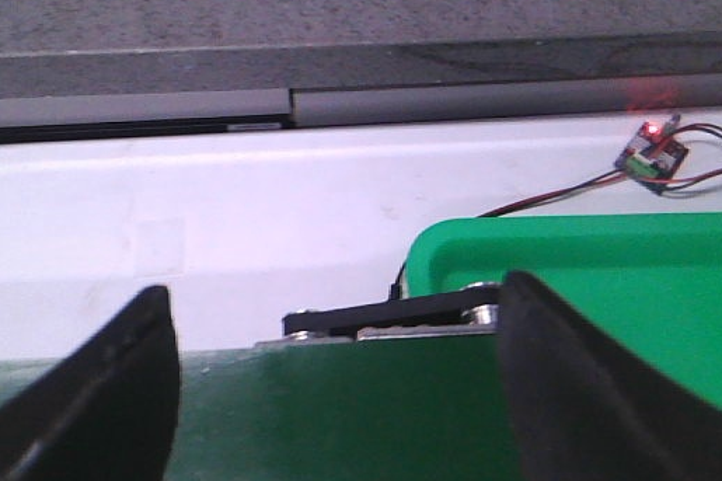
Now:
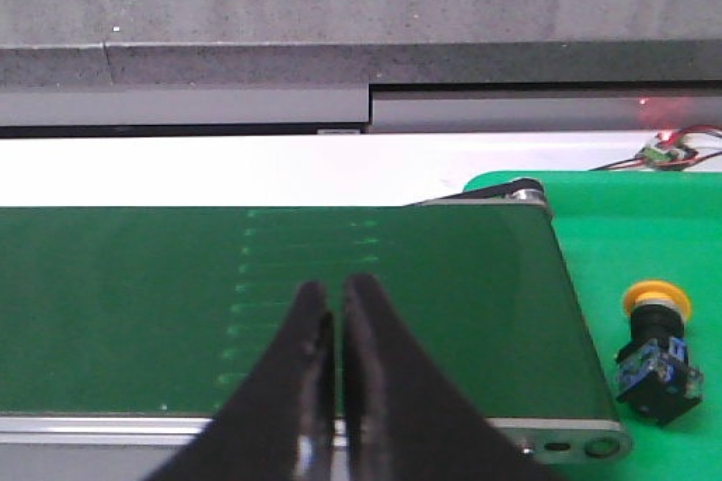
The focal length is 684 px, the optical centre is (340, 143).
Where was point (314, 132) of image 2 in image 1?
[222, 129]
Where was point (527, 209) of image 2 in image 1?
[484, 339]
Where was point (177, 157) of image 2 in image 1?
[44, 186]
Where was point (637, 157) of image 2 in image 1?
[619, 167]
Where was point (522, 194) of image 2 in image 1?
[478, 312]
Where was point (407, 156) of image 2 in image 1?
[339, 171]
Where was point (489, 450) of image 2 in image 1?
on the gripper
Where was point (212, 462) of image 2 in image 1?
on the gripper
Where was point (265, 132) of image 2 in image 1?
[159, 135]
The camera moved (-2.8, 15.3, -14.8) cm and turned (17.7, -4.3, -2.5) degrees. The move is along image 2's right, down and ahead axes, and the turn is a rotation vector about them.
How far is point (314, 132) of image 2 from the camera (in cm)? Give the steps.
Match in image 1: (222, 129)
Lens distortion: small
With the camera's turn undone = (222, 129) rotated by (-17.7, 4.3, 2.5) degrees = (267, 341)
Shift in y = 341 - 132 = 209 px
Pixels from centre = 341 - 143 = 198 px
Depth = (focal length · move down - pixels from centre · move ahead) / shift = (684 · 15.3 - 198 · (-14.8)) / 209 = (10465.2 - (-2930.4)) / 209 = 13395.6 / 209 = 64.1 cm
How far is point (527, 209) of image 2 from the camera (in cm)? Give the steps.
Match in image 1: (484, 339)
Lens distortion: small
With the camera's turn undone = (484, 339) rotated by (-17.7, 4.3, 2.5) degrees = (551, 615)
Shift in y = 615 - 209 = 406 px
Pixels from centre = 615 - 143 = 472 px
Depth = (focal length · move down - pixels from centre · move ahead) / shift = (684 · 15.3 - 472 · (-14.8)) / 406 = (10465.2 - (-6985.6)) / 406 = 17450.8 / 406 = 43.0 cm
